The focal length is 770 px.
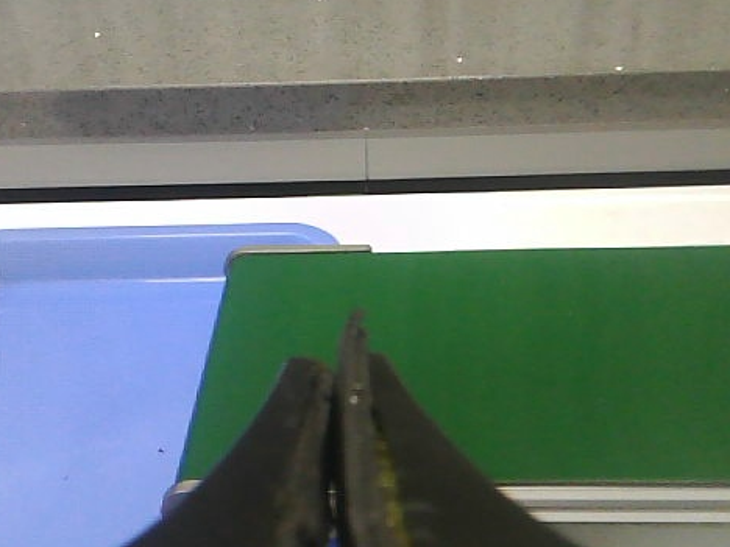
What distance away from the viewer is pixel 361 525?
2.94 inches

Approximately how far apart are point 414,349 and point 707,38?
383 mm

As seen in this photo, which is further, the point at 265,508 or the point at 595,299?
the point at 595,299

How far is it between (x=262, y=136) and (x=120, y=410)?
0.240 metres

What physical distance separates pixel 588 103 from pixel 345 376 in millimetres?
495

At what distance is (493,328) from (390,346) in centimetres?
5.0

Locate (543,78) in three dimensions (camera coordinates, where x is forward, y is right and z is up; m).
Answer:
(0.541, 0.125, 0.137)

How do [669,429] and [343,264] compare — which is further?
[343,264]

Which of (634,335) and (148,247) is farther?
(148,247)

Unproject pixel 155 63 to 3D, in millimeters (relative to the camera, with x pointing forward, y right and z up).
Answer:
(574, -160, 161)

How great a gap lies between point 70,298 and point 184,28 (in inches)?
10.48

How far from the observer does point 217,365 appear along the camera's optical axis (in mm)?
347

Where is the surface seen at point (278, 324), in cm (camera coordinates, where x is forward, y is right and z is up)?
(37.0, -4.2, -2.5)

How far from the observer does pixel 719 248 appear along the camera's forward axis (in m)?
0.412

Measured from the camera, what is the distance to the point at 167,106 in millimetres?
550

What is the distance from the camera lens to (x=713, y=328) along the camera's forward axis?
1.192 feet

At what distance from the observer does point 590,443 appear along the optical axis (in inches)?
12.26

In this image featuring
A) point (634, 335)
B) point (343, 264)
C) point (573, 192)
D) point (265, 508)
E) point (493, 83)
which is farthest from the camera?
point (573, 192)

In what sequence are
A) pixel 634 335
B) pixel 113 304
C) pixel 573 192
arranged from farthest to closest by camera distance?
pixel 573 192 > pixel 113 304 > pixel 634 335

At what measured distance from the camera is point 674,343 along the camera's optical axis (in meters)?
0.356

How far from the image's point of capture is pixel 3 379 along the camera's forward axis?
1.427 feet

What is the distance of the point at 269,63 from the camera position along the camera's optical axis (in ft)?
1.867

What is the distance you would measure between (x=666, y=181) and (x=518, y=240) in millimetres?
146
